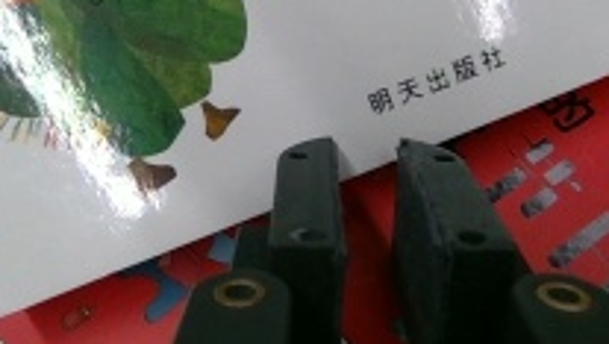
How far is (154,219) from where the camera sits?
0.304ft

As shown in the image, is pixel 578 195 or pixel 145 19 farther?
pixel 578 195

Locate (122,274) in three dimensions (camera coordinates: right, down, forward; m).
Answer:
(-0.032, 0.018, 0.114)

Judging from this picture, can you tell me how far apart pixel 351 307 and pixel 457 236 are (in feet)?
0.139

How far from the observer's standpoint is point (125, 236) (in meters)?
0.092

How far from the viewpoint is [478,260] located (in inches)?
2.73

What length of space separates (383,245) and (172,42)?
4.4 centimetres

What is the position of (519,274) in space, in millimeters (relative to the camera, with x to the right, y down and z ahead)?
(24, 11, 71)

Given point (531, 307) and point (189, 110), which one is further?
point (189, 110)

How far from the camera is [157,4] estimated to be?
93 millimetres

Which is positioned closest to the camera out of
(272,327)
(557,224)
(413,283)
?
(272,327)

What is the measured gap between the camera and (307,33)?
0.314 feet

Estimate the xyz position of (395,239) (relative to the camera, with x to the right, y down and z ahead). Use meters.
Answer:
(0.013, 0.010, 0.093)

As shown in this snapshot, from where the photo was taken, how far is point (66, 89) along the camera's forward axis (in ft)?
0.299

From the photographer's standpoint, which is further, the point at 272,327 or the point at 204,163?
the point at 204,163

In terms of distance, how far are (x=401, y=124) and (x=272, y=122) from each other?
20 millimetres

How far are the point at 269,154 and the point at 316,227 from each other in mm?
24

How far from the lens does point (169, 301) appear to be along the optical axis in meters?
0.108

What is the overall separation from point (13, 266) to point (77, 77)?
0.093ft

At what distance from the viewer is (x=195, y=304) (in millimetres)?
65

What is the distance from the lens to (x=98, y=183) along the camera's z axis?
0.301 ft

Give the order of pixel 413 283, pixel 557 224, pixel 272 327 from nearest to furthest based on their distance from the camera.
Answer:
pixel 272 327
pixel 413 283
pixel 557 224

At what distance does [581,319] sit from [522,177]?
0.188 feet
